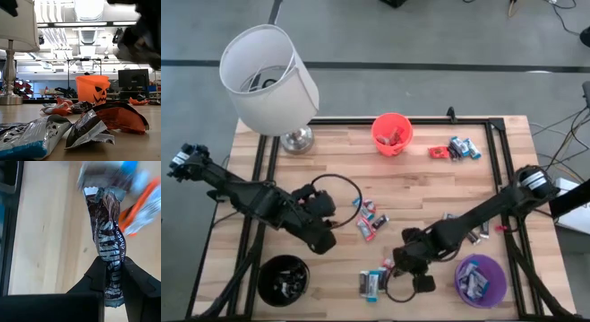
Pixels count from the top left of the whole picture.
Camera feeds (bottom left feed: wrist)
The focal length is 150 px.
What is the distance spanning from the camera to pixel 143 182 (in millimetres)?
141

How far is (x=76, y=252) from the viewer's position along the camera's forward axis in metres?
0.18

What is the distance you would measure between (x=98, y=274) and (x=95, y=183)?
11.4cm

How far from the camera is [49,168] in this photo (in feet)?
0.62

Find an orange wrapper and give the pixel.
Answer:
(144, 203)

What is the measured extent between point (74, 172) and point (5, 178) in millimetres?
81

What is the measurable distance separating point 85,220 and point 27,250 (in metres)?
0.09

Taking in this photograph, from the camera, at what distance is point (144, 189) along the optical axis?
136 millimetres

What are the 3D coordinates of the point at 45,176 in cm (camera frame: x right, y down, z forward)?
(-4.4, -8.3, 19.3)

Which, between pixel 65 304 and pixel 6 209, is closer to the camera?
pixel 65 304

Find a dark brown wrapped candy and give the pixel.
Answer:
(108, 246)

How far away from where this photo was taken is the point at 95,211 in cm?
9.6

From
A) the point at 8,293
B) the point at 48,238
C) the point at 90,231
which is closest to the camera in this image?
the point at 90,231

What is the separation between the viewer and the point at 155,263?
5.91 inches

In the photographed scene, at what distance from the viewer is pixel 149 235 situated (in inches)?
5.94

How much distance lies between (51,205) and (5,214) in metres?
0.07

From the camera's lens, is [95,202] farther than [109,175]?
No

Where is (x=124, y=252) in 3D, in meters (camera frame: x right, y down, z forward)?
(0.028, 0.007, 0.089)

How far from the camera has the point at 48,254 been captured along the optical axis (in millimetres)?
197
